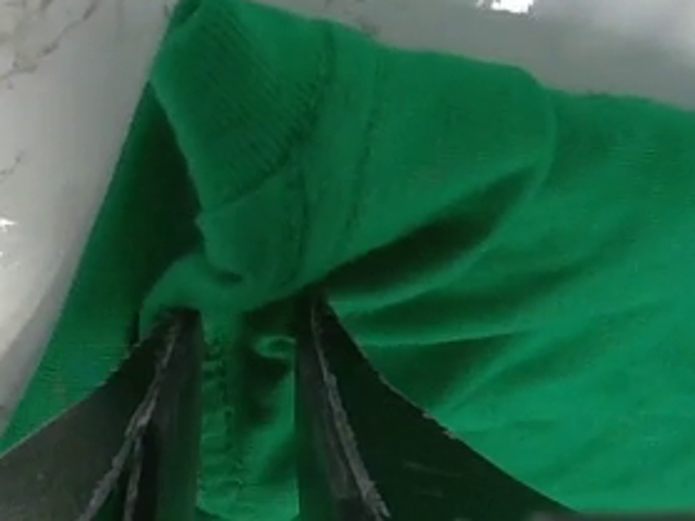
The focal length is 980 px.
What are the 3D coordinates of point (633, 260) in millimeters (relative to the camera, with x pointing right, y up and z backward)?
(46, 0, -165)

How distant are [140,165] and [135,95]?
0.033 ft

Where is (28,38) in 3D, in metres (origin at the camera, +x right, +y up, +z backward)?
(-0.041, 0.028, -0.120)

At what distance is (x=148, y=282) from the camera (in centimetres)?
14.5

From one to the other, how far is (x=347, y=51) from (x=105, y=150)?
36 mm

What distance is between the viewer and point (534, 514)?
80mm

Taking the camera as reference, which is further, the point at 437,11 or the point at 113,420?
the point at 437,11

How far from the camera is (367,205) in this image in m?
0.138

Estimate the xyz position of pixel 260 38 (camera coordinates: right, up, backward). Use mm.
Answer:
(-11, 28, -123)

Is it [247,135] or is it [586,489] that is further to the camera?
[586,489]

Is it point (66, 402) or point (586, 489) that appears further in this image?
point (586, 489)

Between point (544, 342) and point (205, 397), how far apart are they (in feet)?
0.203

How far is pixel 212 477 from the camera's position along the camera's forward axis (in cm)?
16.8

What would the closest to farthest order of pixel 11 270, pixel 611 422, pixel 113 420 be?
pixel 113 420 → pixel 11 270 → pixel 611 422

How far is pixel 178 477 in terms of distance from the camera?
0.419ft

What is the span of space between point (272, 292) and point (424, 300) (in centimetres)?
2.9

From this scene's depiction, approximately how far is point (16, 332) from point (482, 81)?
80 mm

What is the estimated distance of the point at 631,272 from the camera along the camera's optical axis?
6.57 inches

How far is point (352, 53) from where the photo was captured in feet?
0.427

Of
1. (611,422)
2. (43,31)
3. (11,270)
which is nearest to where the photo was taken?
(43,31)

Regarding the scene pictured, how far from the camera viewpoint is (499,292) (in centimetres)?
16.4

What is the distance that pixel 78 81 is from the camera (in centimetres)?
12.6
